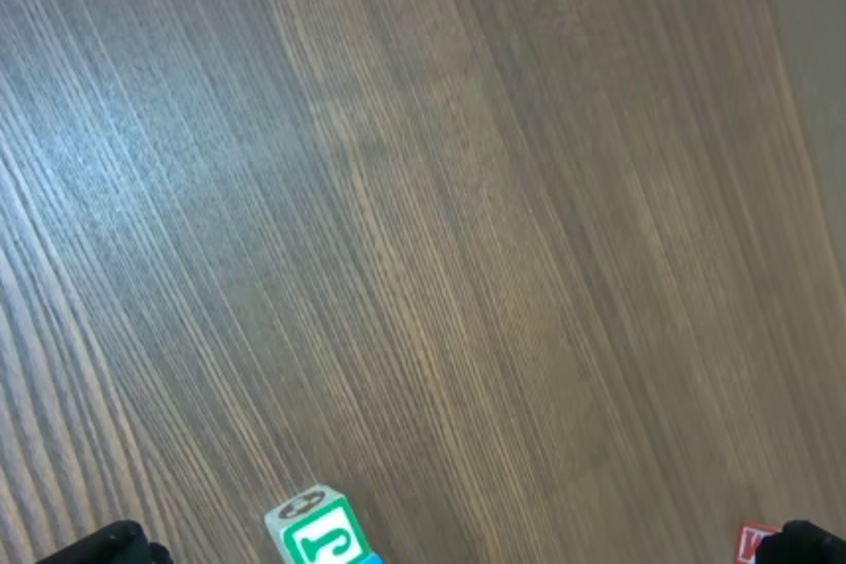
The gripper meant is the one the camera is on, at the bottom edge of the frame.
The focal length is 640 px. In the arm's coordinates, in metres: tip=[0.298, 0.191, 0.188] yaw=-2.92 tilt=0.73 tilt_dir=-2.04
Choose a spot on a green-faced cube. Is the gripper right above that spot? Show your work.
Green-faced cube: pixel (314, 527)
Going straight down, the gripper lands at: (225, 439)
Offset right in the image ≈ 0.031 m
Offset up in the image ≈ -0.034 m
Image right, in the arm's axes = (cos(yaw), sin(yaw)) = (cos(-2.92), sin(-2.92)) = (-0.976, -0.220)
Image up, in the arm's axes = (-sin(yaw), cos(yaw)) = (0.220, -0.976)
Move = offset right × image right + offset up × image up = 0.031 × (-0.976, -0.220) + (-0.034) × (0.220, -0.976) = (-0.038, 0.026) m
New position = tip + move = (0.298, 0.191) + (-0.038, 0.026) = (0.260, 0.217) m
Length of the move = √((-0.038)² + 0.026²) = 0.046 m
Lined up (within 0.02 m)? 0.046 ≥ 0.02, so no
